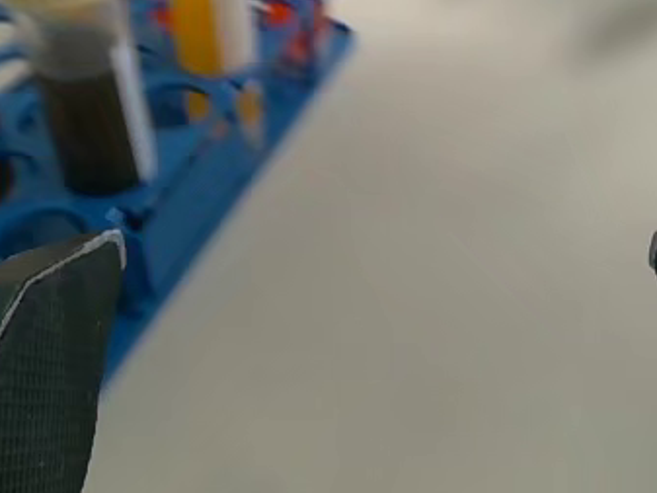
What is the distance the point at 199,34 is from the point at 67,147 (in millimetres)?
71

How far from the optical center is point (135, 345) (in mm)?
241

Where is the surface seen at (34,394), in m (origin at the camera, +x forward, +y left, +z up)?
(0.073, 0.028, -0.014)

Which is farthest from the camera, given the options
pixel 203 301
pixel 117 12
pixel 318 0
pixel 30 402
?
pixel 318 0

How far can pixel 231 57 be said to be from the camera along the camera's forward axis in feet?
0.889

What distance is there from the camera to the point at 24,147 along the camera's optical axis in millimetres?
246

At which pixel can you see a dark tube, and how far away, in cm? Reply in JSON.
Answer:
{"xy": [82, 61], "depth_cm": 20.2}

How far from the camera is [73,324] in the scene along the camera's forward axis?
83mm

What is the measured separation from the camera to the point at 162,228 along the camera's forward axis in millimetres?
243

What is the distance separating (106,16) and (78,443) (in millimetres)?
144

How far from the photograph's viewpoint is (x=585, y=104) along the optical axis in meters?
0.326

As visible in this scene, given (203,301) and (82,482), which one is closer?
(82,482)

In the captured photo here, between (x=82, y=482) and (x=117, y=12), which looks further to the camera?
(x=117, y=12)

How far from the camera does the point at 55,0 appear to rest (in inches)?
7.32

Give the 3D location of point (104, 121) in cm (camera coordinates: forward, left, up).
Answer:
(21.5, 6.3, 3.5)

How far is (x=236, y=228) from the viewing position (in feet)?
0.907

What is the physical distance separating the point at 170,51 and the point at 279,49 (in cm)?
4.1

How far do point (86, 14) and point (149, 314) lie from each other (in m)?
0.098
